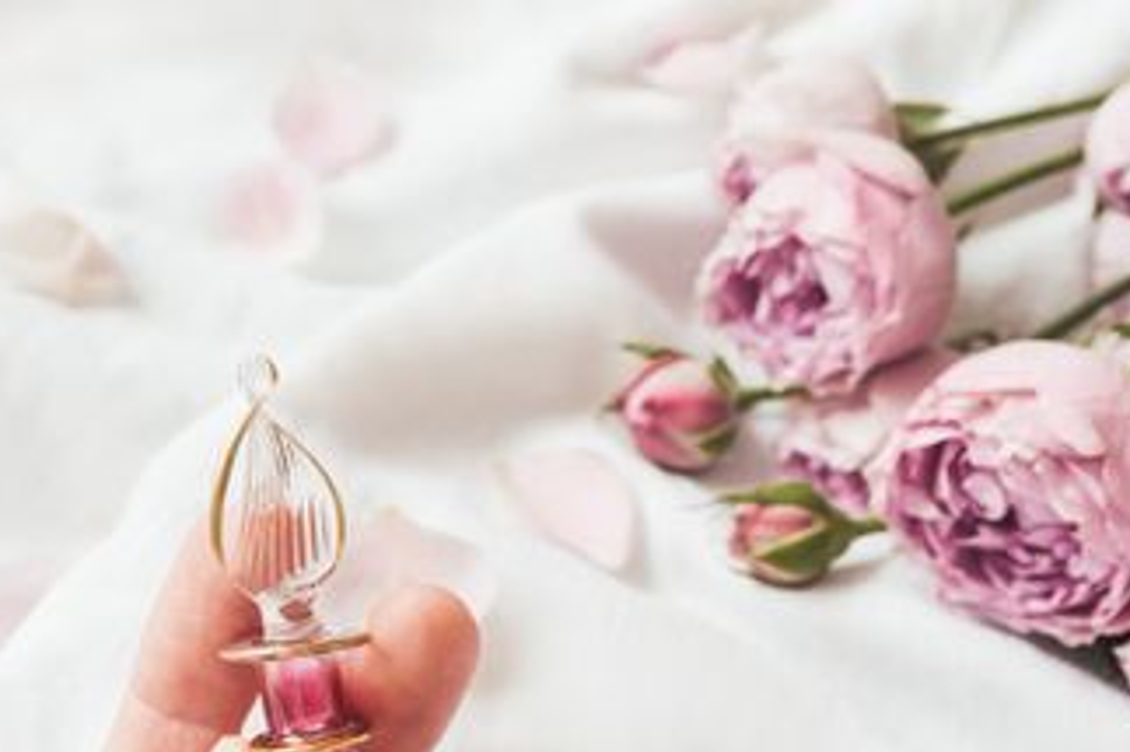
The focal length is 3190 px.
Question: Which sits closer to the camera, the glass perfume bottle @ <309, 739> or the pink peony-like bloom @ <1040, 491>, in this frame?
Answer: Depth-wise, of the glass perfume bottle @ <309, 739> and the pink peony-like bloom @ <1040, 491>, the nearer is the glass perfume bottle.

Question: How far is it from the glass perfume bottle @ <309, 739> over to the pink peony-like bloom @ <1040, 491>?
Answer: In the real scene, the glass perfume bottle @ <309, 739> and the pink peony-like bloom @ <1040, 491> are separated by 139 millimeters, point to point.

